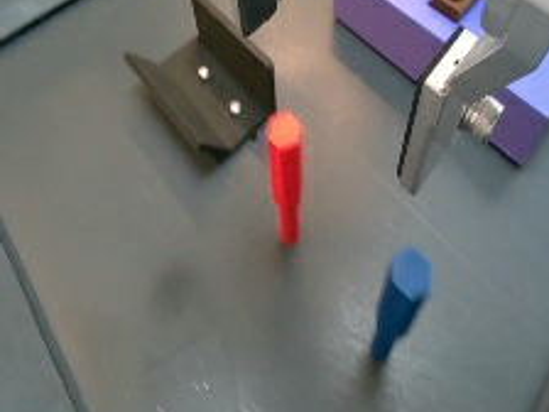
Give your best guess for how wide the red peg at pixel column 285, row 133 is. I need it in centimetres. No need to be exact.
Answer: 2 cm
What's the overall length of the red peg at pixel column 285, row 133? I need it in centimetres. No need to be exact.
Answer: 10 cm
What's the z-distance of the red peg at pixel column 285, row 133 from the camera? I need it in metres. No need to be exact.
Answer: 0.24 m
